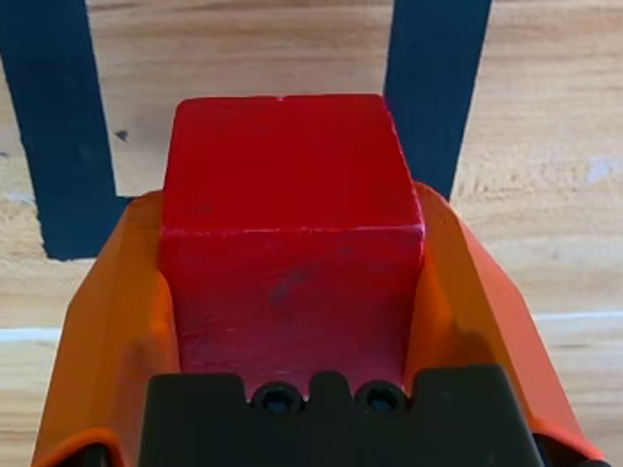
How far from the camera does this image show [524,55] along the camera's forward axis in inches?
5.96

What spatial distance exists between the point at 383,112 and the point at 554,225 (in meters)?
0.079

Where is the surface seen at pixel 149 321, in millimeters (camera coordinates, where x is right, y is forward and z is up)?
(-23, 98, -12)

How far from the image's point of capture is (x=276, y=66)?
0.481 ft

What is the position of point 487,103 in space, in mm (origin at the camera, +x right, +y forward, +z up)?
(39, 159, 29)

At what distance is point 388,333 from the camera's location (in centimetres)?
11.7

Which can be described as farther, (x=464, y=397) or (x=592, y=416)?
(x=592, y=416)

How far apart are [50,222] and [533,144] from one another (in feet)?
0.388

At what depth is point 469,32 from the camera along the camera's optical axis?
0.146m

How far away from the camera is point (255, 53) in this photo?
14.4cm

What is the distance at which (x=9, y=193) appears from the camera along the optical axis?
16.2 cm

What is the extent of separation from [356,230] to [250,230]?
15mm

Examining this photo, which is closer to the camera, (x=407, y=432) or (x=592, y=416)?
(x=407, y=432)

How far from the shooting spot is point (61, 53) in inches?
5.47

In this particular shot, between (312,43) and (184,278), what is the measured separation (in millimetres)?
63

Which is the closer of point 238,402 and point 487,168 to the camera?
point 238,402

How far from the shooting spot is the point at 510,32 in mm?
147

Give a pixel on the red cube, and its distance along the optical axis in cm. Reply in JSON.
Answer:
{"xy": [289, 207], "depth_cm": 10.6}
